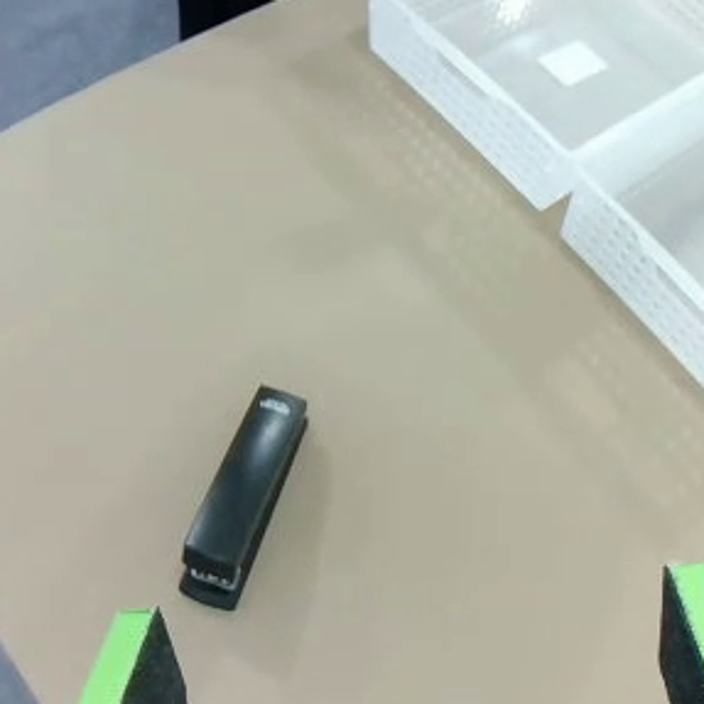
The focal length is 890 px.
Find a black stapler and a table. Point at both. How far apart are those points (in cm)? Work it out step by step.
Black stapler: pixel (246, 499), depth ≈ 44.3 cm
Table: pixel (33, 325), depth ≈ 53.3 cm
Difference in the image plane ≈ 17.0 cm
Depth difference = 53.3 − 44.3 = 9.0 cm
Straight-line distance = √(difference in the image plane² + depth difference²) = √(17.0² + 9.0²) = 19.2 cm
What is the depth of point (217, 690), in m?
0.444
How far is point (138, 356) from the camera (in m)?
0.529
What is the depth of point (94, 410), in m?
0.510
